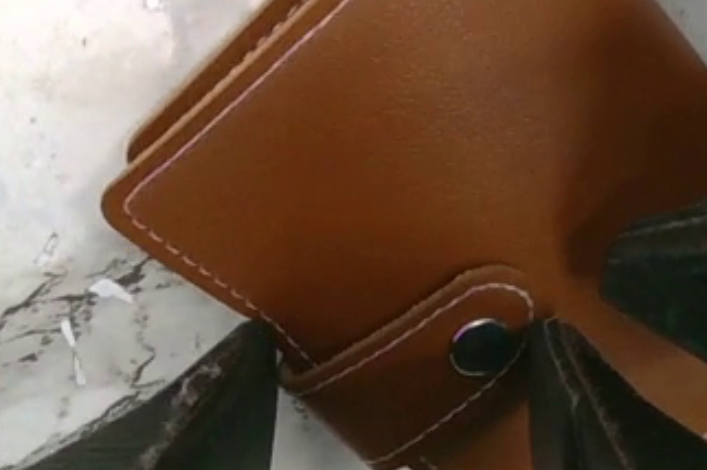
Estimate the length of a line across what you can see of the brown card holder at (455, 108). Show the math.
True span ~ 7.8 cm
Opposite edges: (310, 408), (680, 35)
Span in the image = sqrt((680 - 310)**2 + (408 - 35)**2) = 525 px
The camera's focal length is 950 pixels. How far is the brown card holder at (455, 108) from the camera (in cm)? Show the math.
Depth = focal length * true span / span in the image = 950 * 7.8 / 525 = 14.1 cm
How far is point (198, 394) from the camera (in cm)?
10.9
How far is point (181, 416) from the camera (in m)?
0.102
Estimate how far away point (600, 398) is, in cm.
10.8
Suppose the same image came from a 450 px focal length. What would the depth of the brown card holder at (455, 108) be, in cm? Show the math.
Depth = focal length * true span / span in the image = 450 * 7.8 / 525 = 6.7 cm
